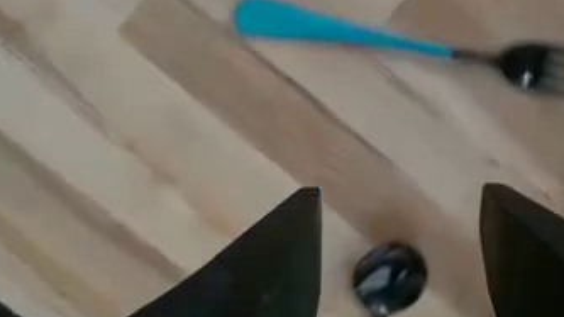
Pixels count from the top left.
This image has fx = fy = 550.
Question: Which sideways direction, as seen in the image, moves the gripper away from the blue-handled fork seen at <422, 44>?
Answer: Left

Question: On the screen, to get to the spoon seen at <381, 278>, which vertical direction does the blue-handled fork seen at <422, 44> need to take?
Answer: Down

